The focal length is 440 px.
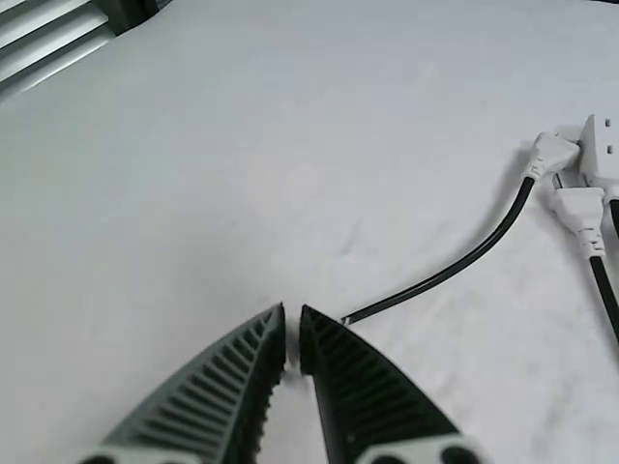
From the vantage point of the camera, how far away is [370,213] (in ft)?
0.733

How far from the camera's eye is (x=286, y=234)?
0.712 ft

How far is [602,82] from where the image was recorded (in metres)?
0.268

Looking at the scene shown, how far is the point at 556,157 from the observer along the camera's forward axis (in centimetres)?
22.8

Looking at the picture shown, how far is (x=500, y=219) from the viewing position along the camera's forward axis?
216mm

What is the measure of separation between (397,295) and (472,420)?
54mm

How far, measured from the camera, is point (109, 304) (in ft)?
0.668

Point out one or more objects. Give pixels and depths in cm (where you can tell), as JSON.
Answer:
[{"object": "black cord", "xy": [436, 275]}, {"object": "white moulded plug", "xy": [548, 153], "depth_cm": 23.0}]

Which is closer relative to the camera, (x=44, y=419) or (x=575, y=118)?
(x=44, y=419)

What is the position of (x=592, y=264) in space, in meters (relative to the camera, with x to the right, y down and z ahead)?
(0.125, 0.016, 0.188)

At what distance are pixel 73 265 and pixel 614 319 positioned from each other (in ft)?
0.795

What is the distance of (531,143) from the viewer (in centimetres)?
24.7

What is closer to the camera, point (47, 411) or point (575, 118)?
point (47, 411)

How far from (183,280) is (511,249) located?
0.500 ft

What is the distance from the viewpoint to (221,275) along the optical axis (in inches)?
8.14

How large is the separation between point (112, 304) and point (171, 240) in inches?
1.59

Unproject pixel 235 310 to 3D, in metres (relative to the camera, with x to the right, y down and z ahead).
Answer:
(-0.029, 0.037, 0.196)

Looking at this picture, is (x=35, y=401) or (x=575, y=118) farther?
(x=575, y=118)
